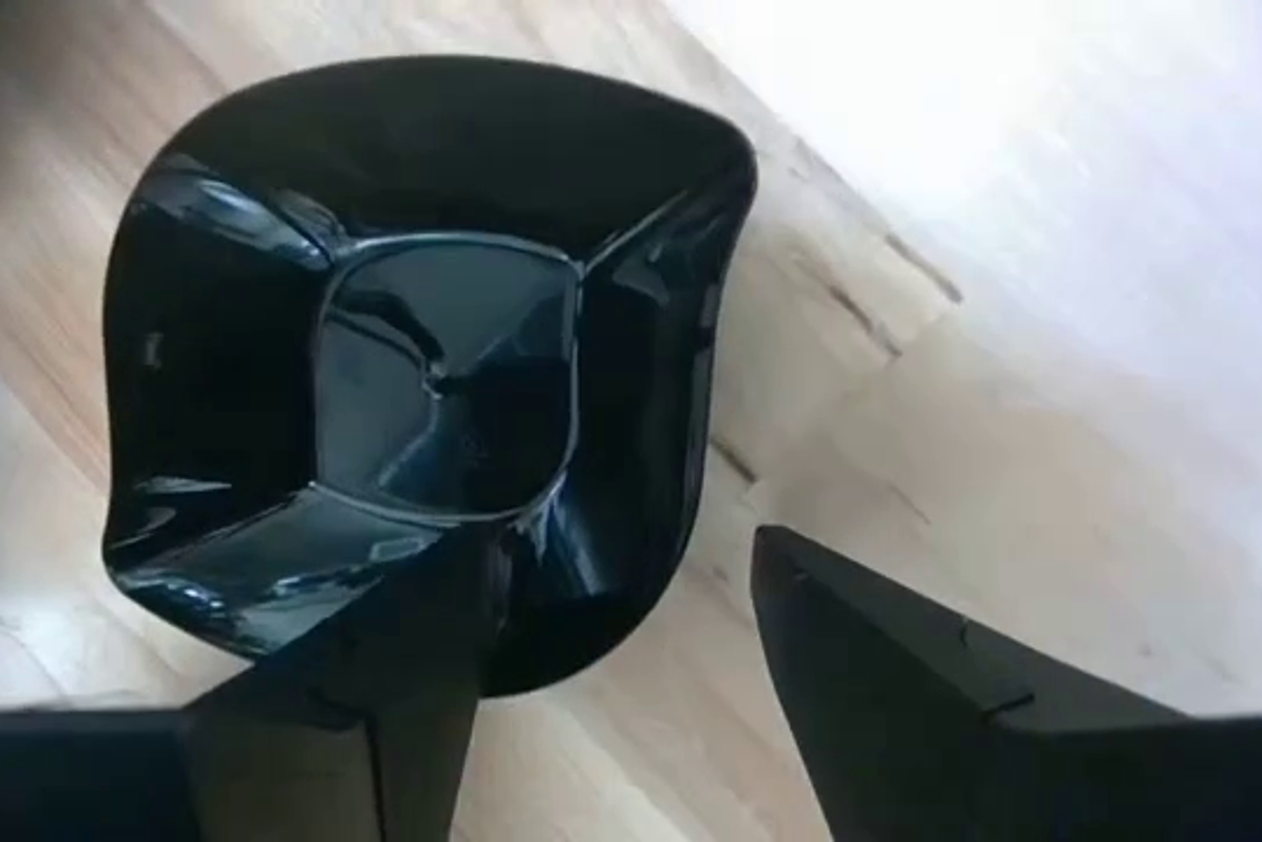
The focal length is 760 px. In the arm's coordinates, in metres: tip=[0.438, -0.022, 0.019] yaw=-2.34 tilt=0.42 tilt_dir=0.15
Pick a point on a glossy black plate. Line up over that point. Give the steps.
Glossy black plate: at (426, 232)
Where the gripper would land: (628, 547)
Offset right in the image ~ -0.029 m
Offset up in the image ~ 0.046 m
Image right, in the arm's axes = (cos(yaw), sin(yaw)) = (cos(-2.34), sin(-2.34)) = (-0.696, -0.718)
Image up, in the arm's axes = (-sin(yaw), cos(yaw)) = (0.718, -0.696)
Move = offset right * image right + offset up * image up = -0.029 * (-0.696, -0.718) + 0.046 * (0.718, -0.696) = (0.053, -0.011) m
New position = tip + move = (0.438, -0.022) + (0.053, -0.011) = (0.491, -0.033) m
Distance to move = sqrt(0.053**2 + (-0.011)**2) = 0.054 m
Lined up before moving (within 0.02 m)? 0.054 >= 0.02, so no
